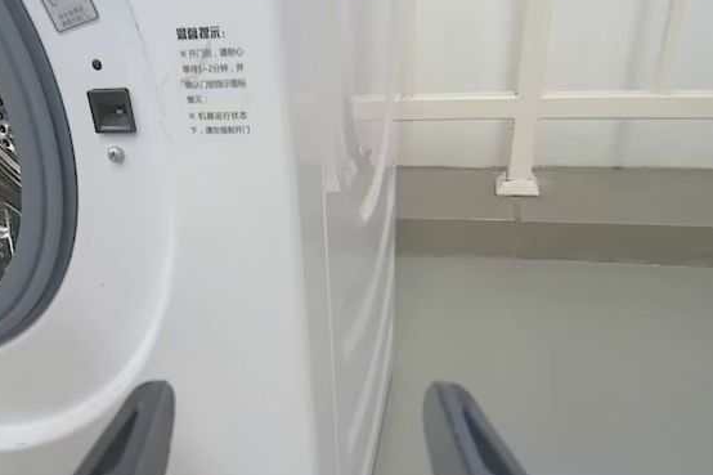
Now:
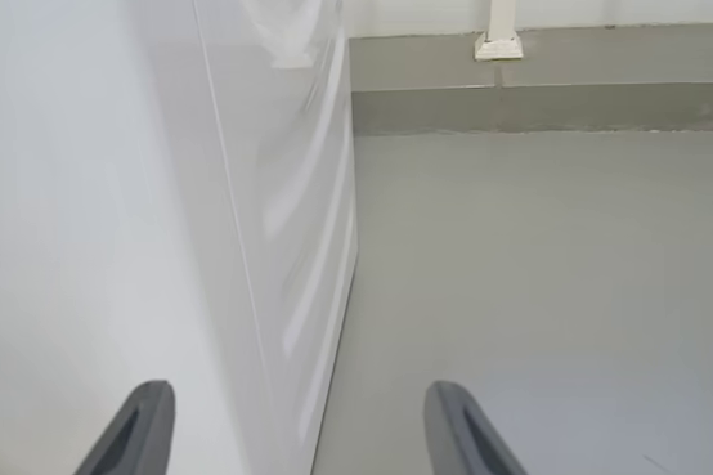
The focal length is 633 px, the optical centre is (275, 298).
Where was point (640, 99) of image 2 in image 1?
[643, 237]
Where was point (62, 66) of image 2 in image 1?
[245, 259]
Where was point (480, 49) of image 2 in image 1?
[501, 186]
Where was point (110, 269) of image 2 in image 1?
[246, 387]
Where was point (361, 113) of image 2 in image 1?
[395, 236]
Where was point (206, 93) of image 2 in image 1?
[324, 270]
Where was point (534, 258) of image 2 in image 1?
[550, 376]
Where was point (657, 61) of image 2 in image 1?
[658, 203]
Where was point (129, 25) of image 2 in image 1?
[295, 241]
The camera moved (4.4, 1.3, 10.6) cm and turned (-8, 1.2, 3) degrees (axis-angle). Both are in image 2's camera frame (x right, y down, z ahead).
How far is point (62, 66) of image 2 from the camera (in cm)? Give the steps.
Match in image 1: (245, 259)
Lens distortion: small
With the camera's turn undone = (245, 259) rotated by (8, -1.2, -3) degrees = (227, 171)
Disparity in x = 227 - 62 = 165 px
Pixels from centre = 227 - 275 = -48 px
Depth = (focal length × move right - pixels from centre × move ahead) / disparity = (633 × 4.4 - (-48) × 10.6) / 165 = (2785.2 - (-508.8)) / 165 = 3294 / 165 = 20.0 cm
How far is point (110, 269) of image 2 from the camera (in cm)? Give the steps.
Match in image 1: (246, 387)
Lens distortion: small
With the camera's turn undone = (246, 387) rotated by (8, -1.2, -3) degrees = (235, 300)
Disparity in x = 235 - 110 = 125 px
Pixels from centre = 235 - 275 = -40 px
Depth = (focal length × move right - pixels from centre × move ahead) / disparity = (633 × 4.4 - (-40) × 10.6) / 125 = (2785.2 - (-424)) / 125 = 3209.2 / 125 = 25.7 cm
